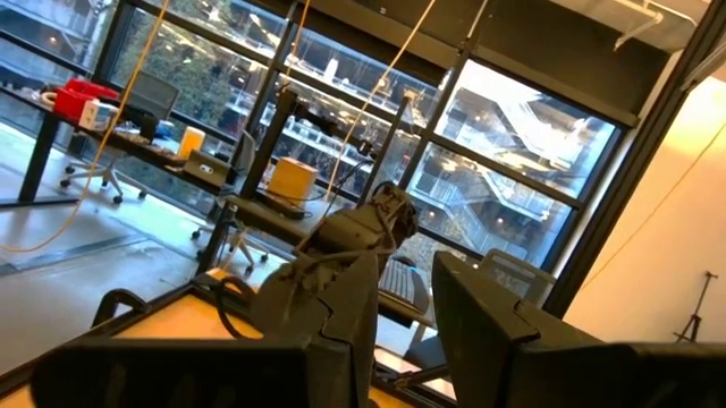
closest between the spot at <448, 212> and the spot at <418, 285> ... spot at <418, 285>
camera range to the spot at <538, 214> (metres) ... 3.51
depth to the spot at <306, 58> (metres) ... 3.43
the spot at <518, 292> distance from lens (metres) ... 1.93
